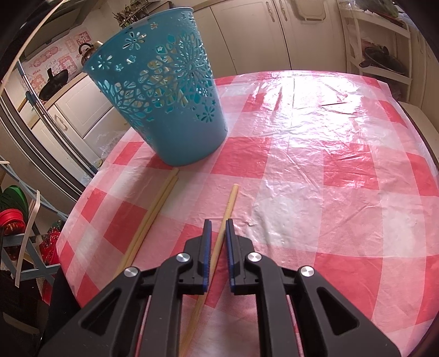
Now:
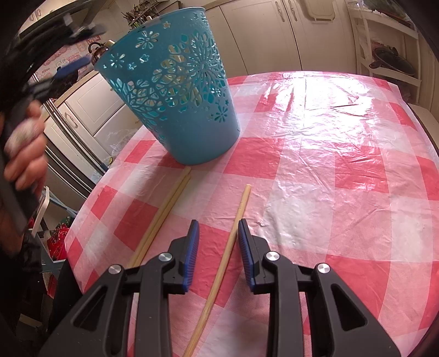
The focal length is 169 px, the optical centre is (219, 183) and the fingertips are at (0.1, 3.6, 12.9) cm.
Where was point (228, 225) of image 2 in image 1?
[216, 225]
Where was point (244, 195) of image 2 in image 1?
[231, 195]
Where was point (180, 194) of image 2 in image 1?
[168, 195]
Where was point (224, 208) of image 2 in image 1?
[211, 208]
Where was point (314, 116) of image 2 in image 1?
[302, 114]
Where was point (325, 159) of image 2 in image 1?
[313, 157]
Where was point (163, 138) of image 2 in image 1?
[150, 139]
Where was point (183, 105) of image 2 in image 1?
[169, 105]
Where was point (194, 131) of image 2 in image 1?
[180, 132]
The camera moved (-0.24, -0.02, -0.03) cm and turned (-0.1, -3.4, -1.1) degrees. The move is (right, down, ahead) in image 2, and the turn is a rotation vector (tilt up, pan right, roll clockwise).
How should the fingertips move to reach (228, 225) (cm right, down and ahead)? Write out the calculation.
In image 1: (216, 225)
Lens distortion: small
With the camera's turn undone = (216, 225) rotated by (0.1, 3.4, 1.1) degrees = (225, 225)
Parallax in x = 225 - 228 = -3 px, too small to triangulate
Depth by eye: about 13.6 cm
Right of the camera = (x - centre x) * depth / focal length = (228 - 219) * 13.6 / 169 = 0.7 cm
Down from the camera = (y - centre y) * depth / focal length = (225 - 183) * 13.6 / 169 = 3.4 cm
Offset = (right, down, depth) - fingertips = (0.7, 3.4, 13.6) - (0.1, 3.6, 12.9) = (0.6, -0.2, 0.7) cm
Would closing now pinch that exact spot? maybe
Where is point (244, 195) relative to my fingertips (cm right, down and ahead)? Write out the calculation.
In image 1: (231, 195)
Lens distortion: small
With the camera's turn undone = (231, 195) rotated by (0.1, 3.4, 1.1) degrees = (241, 195)
Parallax in x = 241 - 244 = -3 px, too small to triangulate
Depth by eye: about 14.8 cm
Right of the camera = (x - centre x) * depth / focal length = (244 - 219) * 14.8 / 169 = 2.2 cm
Down from the camera = (y - centre y) * depth / focal length = (195 - 183) * 14.8 / 169 = 1.1 cm
Offset = (right, down, depth) - fingertips = (2.2, 1.1, 14.8) - (0.1, 3.6, 12.9) = (2.1, -2.5, 1.9) cm
Would closing now pinch that exact spot? no
